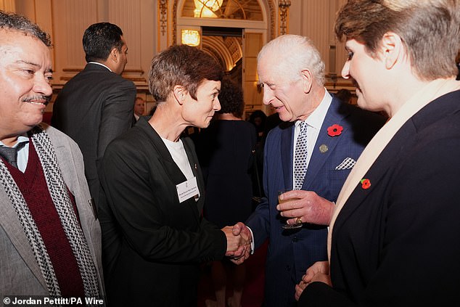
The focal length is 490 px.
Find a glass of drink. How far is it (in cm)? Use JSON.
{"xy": [297, 219], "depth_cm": 170.6}
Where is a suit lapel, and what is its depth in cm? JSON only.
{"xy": [174, 167], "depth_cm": 183.0}
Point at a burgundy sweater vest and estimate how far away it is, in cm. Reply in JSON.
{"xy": [48, 223], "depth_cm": 159.7}
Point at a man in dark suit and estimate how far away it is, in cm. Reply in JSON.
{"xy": [96, 98], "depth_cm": 254.1}
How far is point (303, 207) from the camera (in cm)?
167.7
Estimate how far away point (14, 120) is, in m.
1.543
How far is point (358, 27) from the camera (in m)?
1.285
